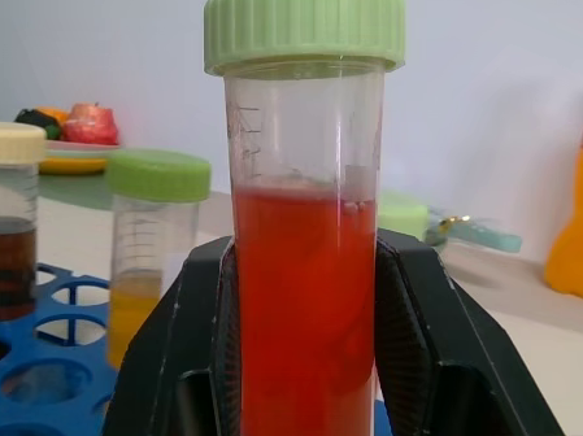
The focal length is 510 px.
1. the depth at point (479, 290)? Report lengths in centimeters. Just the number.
46.0
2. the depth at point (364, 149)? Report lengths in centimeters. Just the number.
8.2
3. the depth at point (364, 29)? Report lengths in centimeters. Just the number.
7.3
